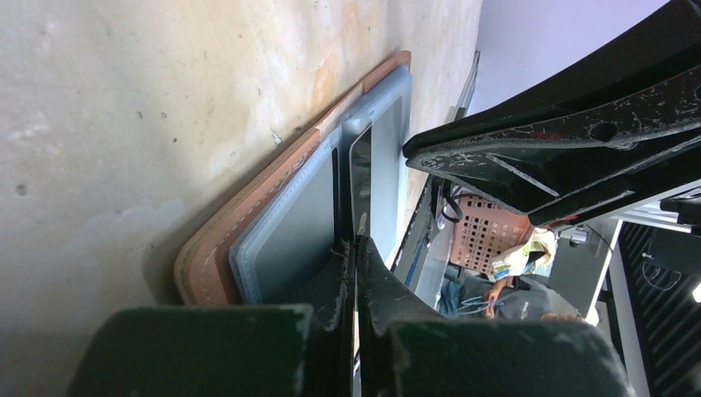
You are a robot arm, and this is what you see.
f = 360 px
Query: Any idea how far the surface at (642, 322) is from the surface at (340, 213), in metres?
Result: Straight line: 5.28m.
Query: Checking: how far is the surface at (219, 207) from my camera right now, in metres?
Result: Close to 0.08m.
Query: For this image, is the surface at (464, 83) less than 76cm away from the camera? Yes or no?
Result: yes
